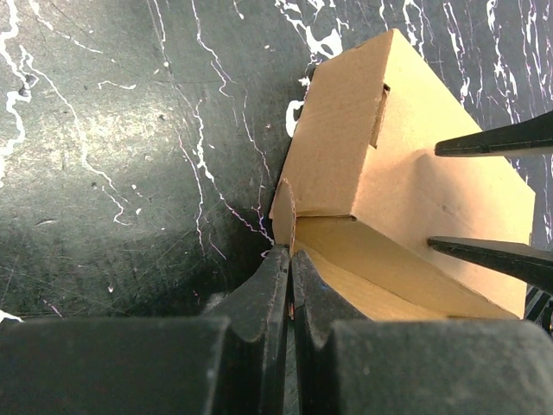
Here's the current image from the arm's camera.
Q: Estimate the distance between the camera and the surface at column 222, row 281.
A: Looks like 6.4 inches.
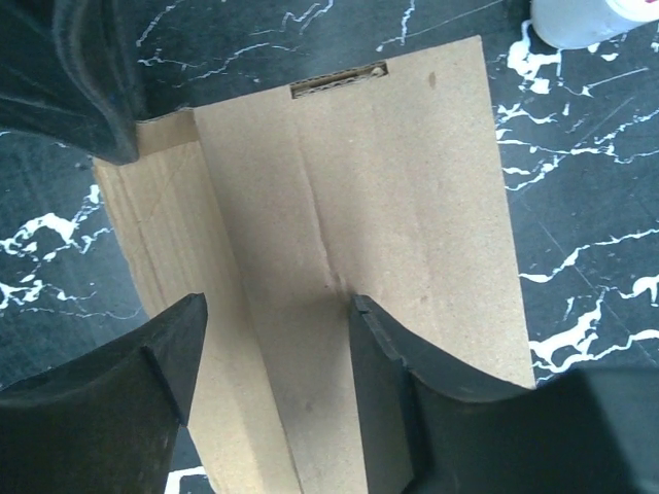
Q: Estimate the distance between the camera and the surface at column 377, row 199.
A: Looks like 5.5 inches.
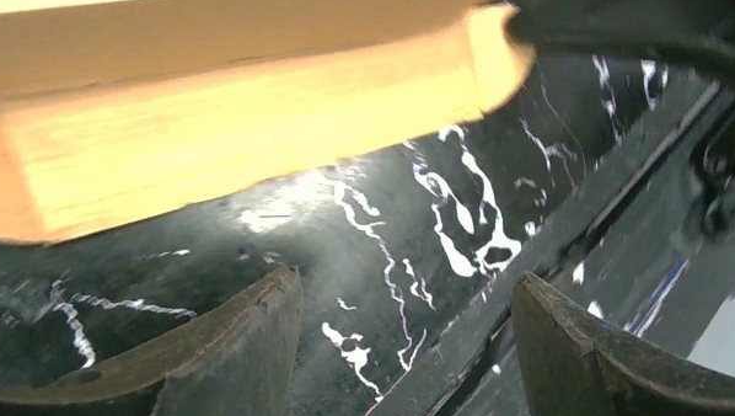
Q: Estimate the distance between the camera and the surface at column 537, row 284.
A: Looks like 5.1 inches.
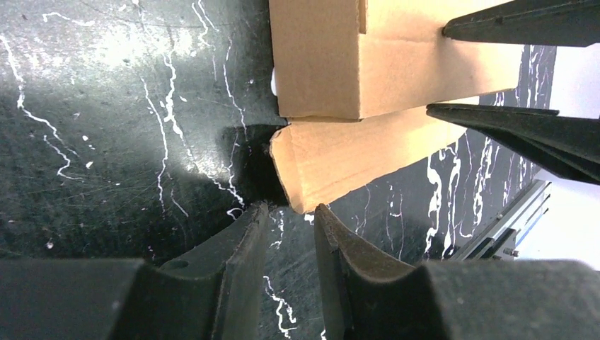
Q: Estimate the distance between the camera and the surface at column 364, row 19.
A: Looks like 4.2 inches.
